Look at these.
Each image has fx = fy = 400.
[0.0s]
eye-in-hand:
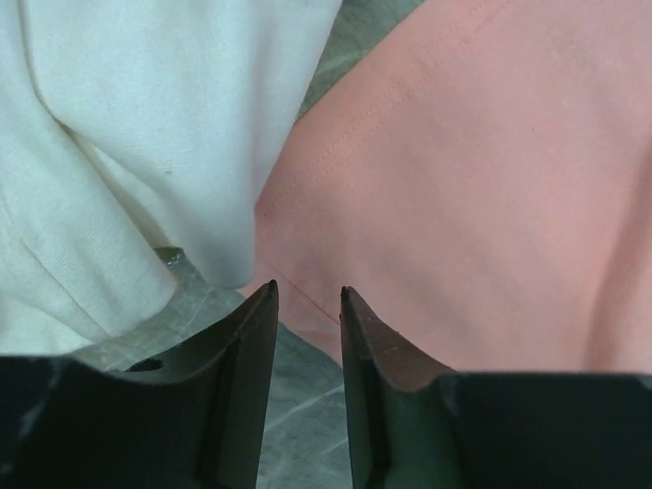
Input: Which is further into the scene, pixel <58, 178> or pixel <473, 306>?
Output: pixel <473, 306>
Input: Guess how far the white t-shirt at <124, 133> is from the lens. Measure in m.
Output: 0.08
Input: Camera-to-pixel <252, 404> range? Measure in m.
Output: 0.10
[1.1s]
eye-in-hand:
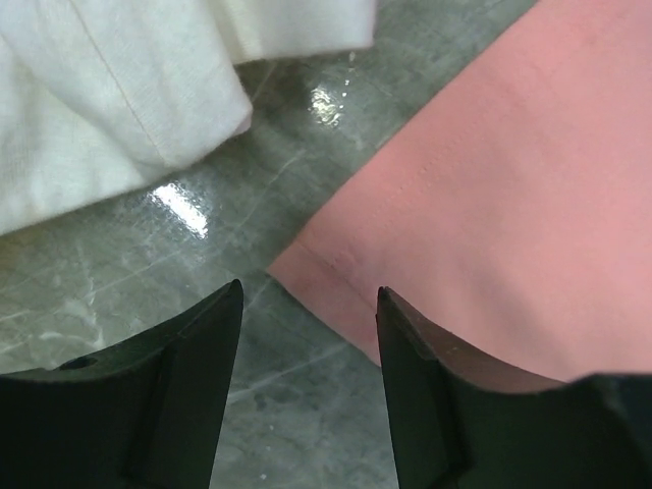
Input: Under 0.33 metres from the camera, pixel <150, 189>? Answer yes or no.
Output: Yes
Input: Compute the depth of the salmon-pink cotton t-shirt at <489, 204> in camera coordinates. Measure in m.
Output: 0.16
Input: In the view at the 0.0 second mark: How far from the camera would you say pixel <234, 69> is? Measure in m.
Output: 0.08
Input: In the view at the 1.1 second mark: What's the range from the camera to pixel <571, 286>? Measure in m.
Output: 0.17
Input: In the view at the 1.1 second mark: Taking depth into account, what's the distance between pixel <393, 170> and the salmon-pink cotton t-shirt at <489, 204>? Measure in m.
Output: 0.04
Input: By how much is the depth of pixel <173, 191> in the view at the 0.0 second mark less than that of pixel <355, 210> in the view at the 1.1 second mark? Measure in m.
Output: 0.07
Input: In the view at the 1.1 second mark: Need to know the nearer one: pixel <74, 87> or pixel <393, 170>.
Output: pixel <74, 87>
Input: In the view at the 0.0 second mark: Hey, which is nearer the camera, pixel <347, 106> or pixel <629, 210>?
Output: pixel <347, 106>
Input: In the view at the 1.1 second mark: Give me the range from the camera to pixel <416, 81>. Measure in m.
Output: 0.15
